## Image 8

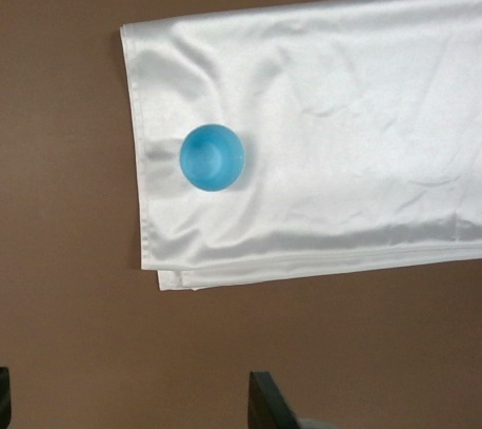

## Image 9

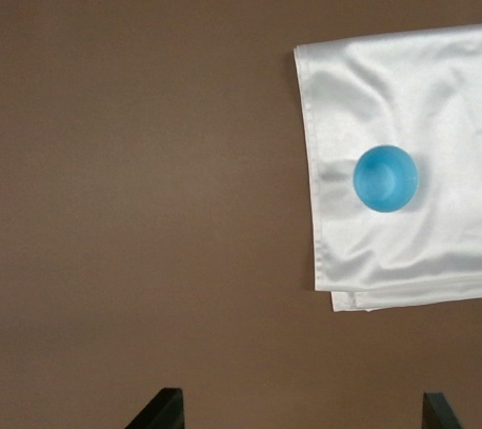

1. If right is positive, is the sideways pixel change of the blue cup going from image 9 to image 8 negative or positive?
negative
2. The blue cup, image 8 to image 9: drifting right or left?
right
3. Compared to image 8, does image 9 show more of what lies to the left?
yes
